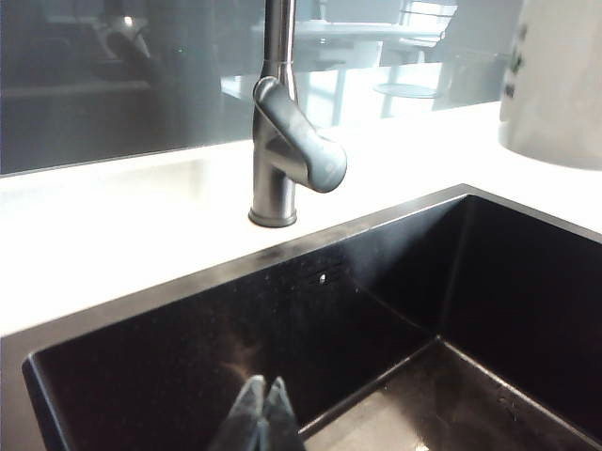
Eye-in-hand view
| distance from fingertips to the dark basin near (377, 358) | 416mm. |
